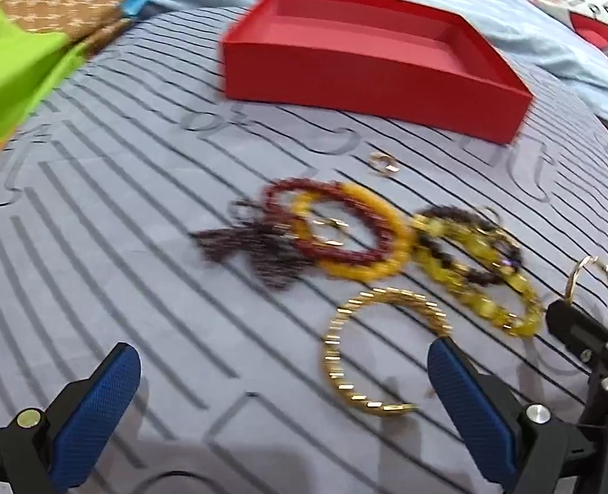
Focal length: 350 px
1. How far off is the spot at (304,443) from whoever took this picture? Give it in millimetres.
Depth: 122 millimetres.
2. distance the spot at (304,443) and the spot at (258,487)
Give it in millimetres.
Roughly 26 millimetres.
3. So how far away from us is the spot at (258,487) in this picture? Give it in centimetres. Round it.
About 11 centimetres from the camera.
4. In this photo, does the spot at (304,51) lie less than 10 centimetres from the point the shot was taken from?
no
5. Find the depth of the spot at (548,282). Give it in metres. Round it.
Roughly 0.18 metres from the viewpoint.
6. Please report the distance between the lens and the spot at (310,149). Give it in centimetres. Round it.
About 22 centimetres.
